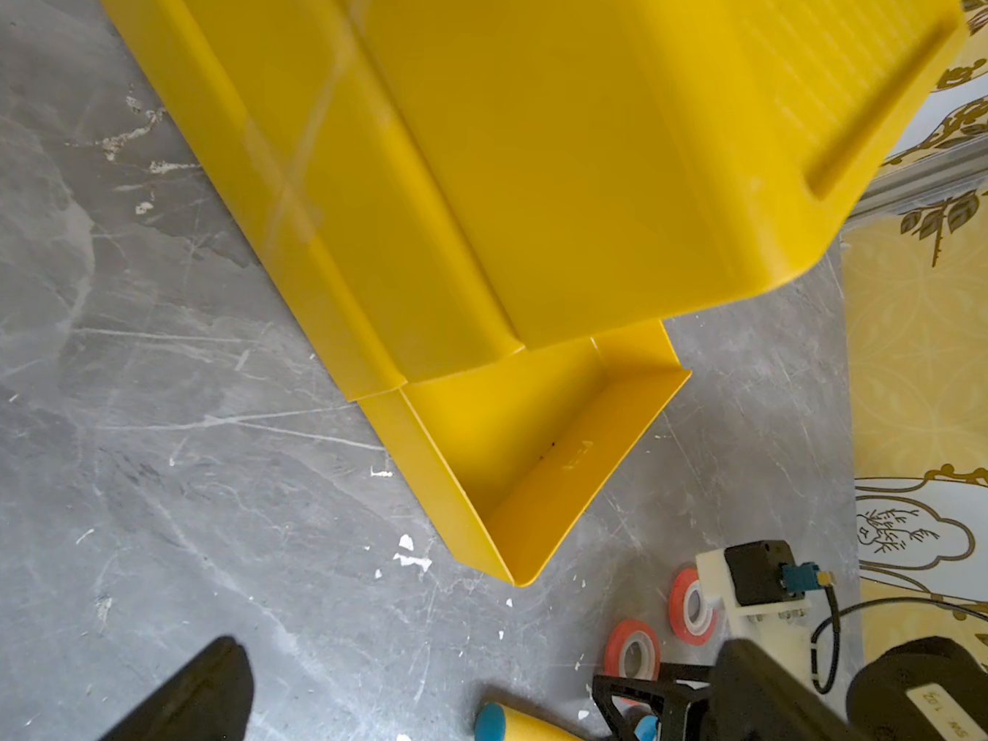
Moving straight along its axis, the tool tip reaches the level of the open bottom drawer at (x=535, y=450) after 21.8 cm.
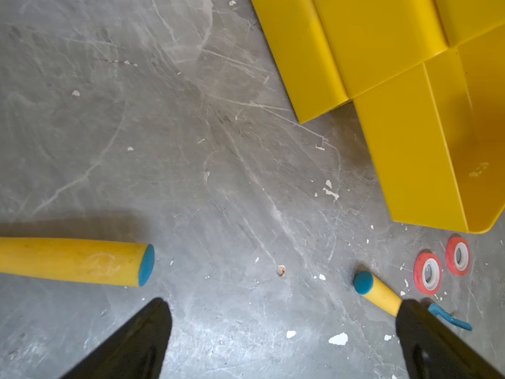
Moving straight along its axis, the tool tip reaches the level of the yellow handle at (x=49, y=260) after 4.5 cm.
